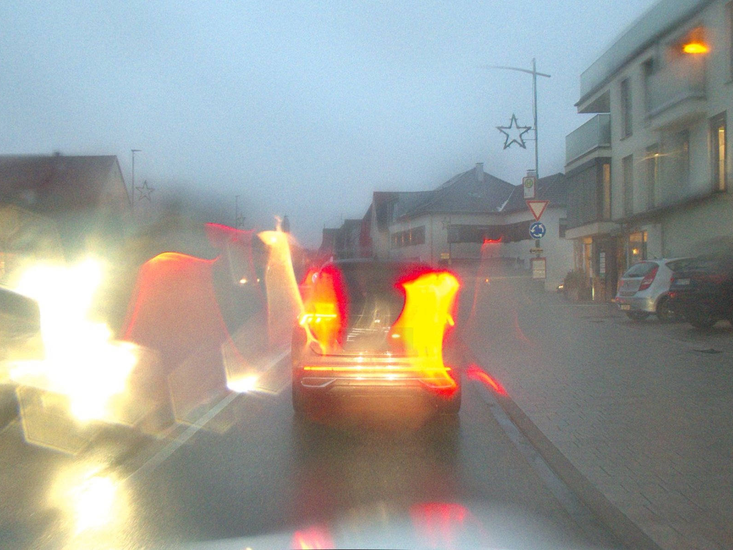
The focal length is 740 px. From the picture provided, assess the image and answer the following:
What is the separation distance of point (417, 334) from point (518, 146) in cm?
2075

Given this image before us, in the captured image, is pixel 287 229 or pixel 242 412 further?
pixel 287 229

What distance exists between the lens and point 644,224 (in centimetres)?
2932

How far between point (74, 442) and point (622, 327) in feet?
41.7

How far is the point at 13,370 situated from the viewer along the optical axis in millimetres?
7776

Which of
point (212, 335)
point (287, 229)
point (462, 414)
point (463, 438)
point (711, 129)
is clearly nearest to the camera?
point (463, 438)

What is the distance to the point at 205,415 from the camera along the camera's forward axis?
7.70 metres

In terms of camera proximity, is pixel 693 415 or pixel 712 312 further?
pixel 712 312

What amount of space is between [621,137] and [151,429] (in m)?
28.6

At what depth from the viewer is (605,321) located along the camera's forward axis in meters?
18.8

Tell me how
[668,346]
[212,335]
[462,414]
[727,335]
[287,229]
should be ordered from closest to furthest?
[462,414] < [668,346] < [727,335] < [212,335] < [287,229]

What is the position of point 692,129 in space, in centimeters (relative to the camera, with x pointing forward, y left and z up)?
(2527, -1101, 470)

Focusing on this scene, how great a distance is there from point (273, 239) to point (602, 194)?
1462 cm

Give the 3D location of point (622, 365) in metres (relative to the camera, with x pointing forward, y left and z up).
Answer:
(10.95, -3.75, -1.26)

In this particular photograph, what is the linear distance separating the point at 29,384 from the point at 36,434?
508 millimetres

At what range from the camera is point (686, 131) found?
85.7ft

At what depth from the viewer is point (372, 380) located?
711 centimetres

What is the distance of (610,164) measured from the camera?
1293 inches

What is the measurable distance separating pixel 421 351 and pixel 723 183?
66.1 feet

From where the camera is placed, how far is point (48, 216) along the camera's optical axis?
68107mm

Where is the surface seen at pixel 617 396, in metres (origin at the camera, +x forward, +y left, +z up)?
(8.66, -2.91, -1.33)

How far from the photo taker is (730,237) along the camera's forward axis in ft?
74.8

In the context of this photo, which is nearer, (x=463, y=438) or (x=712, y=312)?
(x=463, y=438)
